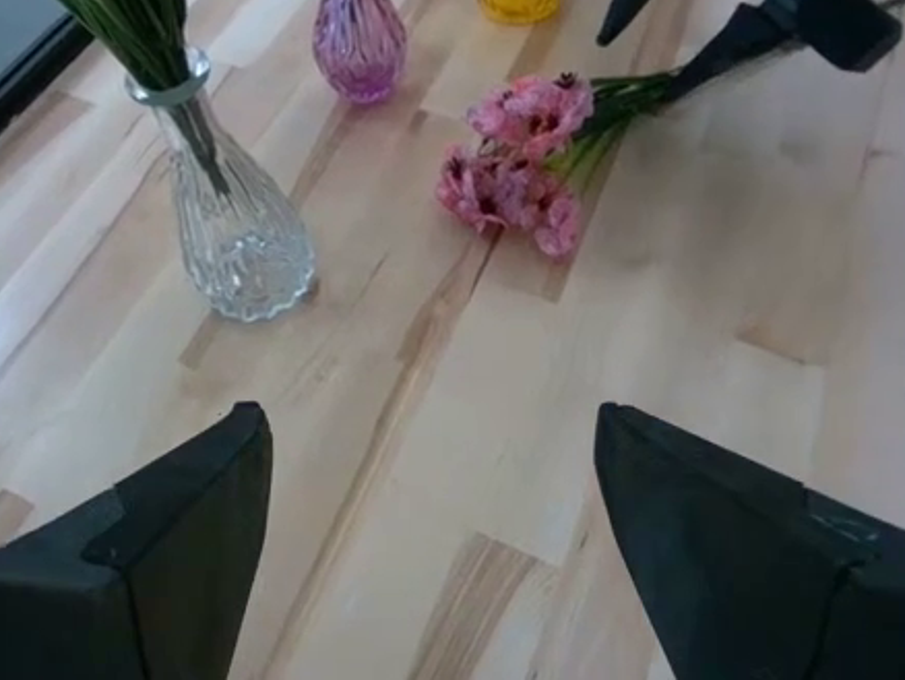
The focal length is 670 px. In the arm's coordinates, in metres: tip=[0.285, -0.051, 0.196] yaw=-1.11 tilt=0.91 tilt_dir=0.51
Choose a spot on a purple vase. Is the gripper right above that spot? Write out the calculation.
Purple vase: pixel (360, 48)
Where the gripper would land: (430, 618)
Offset right in the picture ≈ -0.030 m
Offset up in the picture ≈ 0.314 m
Picture right, in the arm's axes = (cos(yaw), sin(yaw)) = (cos(-1.11), sin(-1.11)) = (0.445, -0.896)
Picture up, in the arm's axes = (-sin(yaw), cos(yaw)) = (0.896, 0.445)
Move = offset right × picture right + offset up × picture up = -0.030 × (0.445, -0.896) + 0.314 × (0.896, 0.445) = (0.268, 0.167) m
New position = tip + move = (0.285, -0.051) + (0.268, 0.167) = (0.553, 0.116) m
Length of the move = √(0.268² + 0.167²) = 0.316 m
Lined up (within 0.02 m)? 0.316 ≥ 0.02, so no
